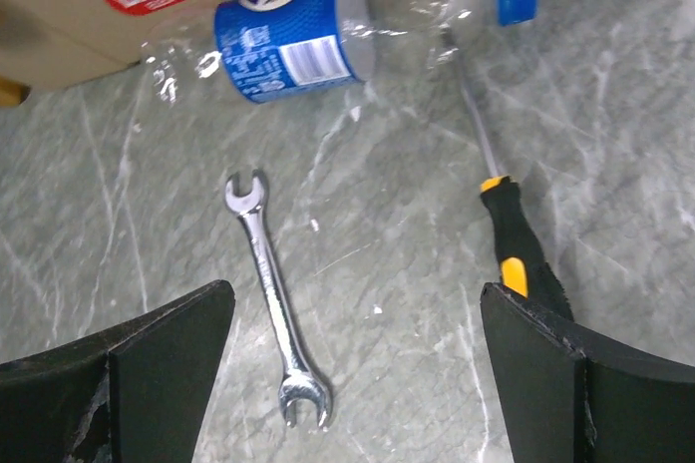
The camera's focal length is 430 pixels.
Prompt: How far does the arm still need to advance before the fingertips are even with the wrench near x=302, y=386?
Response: approx. 0.7 in

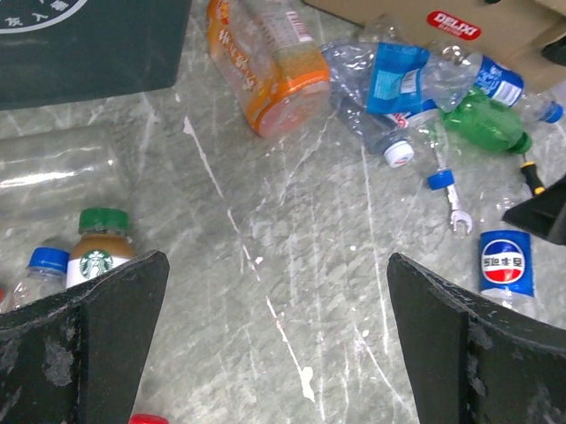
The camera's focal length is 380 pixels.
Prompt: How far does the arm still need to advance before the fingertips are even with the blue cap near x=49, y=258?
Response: approx. 3.5 in

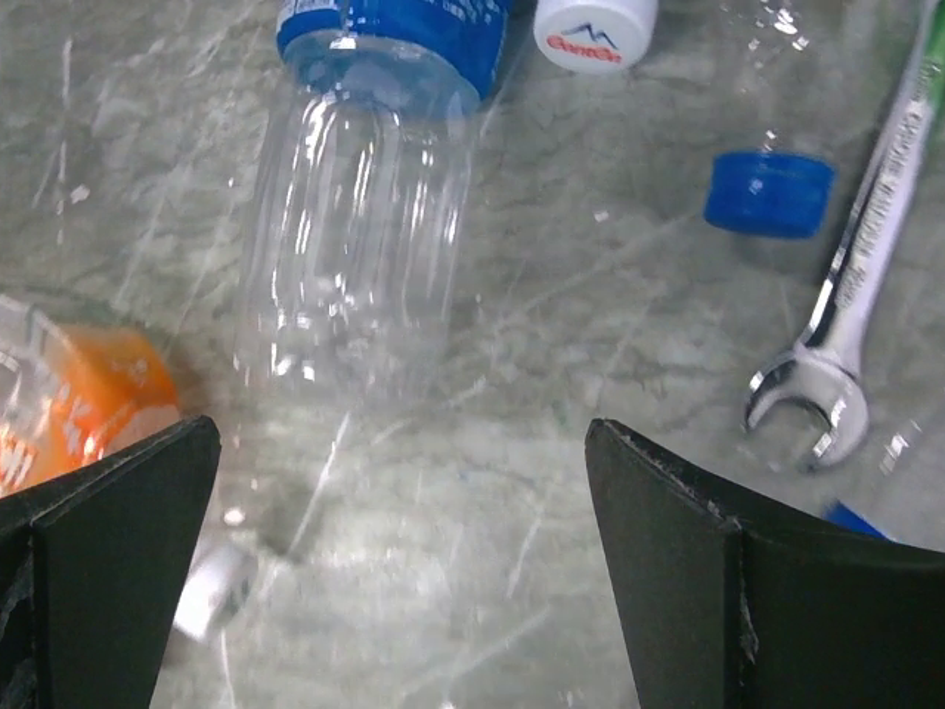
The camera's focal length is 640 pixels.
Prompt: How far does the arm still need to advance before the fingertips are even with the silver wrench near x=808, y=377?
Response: approx. 1.4 in

